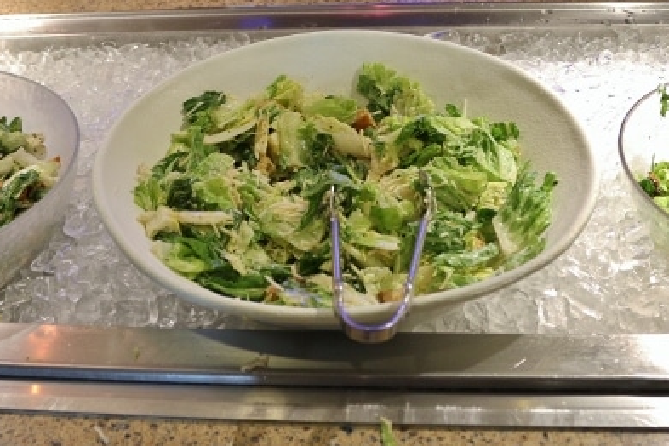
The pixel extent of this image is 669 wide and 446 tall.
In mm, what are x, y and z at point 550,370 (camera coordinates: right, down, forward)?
(178, 121, 659)

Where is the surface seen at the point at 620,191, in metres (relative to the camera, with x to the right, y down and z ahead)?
(0.32, -0.04, 0.90)

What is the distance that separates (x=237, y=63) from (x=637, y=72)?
1.80 ft

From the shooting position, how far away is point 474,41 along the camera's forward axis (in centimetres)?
116

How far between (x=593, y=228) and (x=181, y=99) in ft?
1.66

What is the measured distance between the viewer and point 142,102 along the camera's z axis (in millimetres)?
908

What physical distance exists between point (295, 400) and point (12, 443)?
0.77 feet

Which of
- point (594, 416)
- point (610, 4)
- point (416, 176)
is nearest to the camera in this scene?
point (594, 416)

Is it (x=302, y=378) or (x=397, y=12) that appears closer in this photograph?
(x=302, y=378)

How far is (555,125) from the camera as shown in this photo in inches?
34.0

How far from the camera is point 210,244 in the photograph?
0.74 m

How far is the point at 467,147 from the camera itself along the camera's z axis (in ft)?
2.80

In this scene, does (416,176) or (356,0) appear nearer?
(416,176)

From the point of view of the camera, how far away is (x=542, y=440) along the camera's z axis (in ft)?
2.07

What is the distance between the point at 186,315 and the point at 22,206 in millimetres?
231

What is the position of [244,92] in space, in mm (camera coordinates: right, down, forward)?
(-118, -170, 999)

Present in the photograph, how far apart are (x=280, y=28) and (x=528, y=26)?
1.23ft

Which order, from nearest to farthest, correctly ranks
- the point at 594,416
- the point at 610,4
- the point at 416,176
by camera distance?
the point at 594,416 < the point at 416,176 < the point at 610,4

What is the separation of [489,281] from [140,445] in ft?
1.03

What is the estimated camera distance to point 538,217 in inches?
29.3

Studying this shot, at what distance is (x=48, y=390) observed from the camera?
2.20 ft

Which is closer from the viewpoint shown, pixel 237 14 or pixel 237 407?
pixel 237 407

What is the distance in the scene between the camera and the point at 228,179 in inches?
33.0
